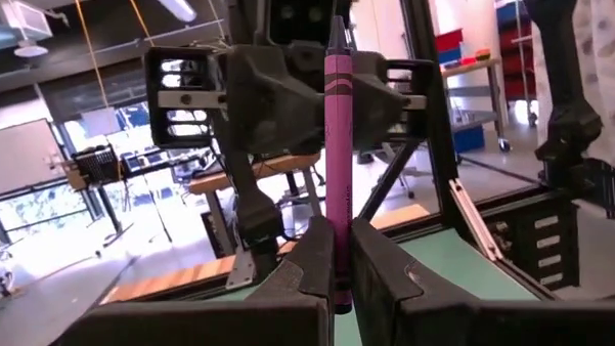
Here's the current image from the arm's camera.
Operator: What's nearer the camera in this picture, the point at 405,22 or the point at 317,247?
Robot: The point at 317,247
Operator: Between the point at 338,99 and the point at 3,109, which is at greater depth?
Robot: The point at 3,109
Operator: i need the depth for the point at 543,244
Round it.
Robot: ~61 centimeters
Operator: Measure the straight-line distance from the point at 317,247 to the point at 16,253. Round it.
Robot: ~480 centimeters
Operator: Looking at this photo, would you say the point at 16,253 is nearer to the camera than the point at 495,182? True or false?
Robot: False
Operator: I need the actual distance from the point at 3,109 to the point at 338,99, not the on-screen one. Round it.
Robot: ~491 centimeters
Operator: Give the 3D distance separating the point at 405,22 and the point at 543,244. Round it.
Robot: ~48 centimeters
